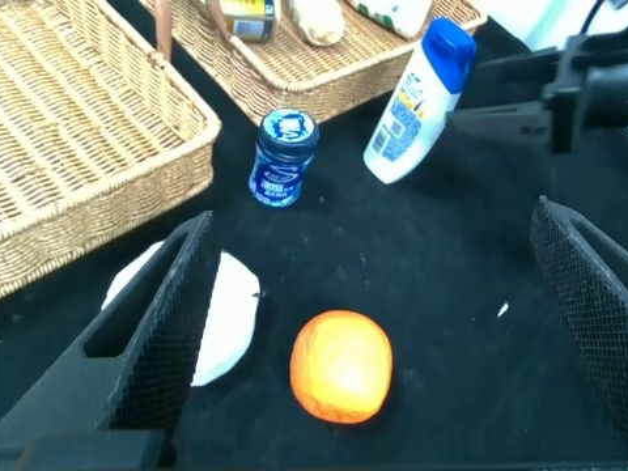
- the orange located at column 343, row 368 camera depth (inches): 10.6
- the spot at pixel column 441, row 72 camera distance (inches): 13.6
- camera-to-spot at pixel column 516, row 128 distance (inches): 11.7
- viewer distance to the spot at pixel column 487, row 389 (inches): 13.9
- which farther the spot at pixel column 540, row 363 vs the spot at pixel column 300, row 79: spot at pixel column 300, row 79
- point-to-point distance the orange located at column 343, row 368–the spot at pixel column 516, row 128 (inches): 8.2
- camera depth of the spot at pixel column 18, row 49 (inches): 16.0
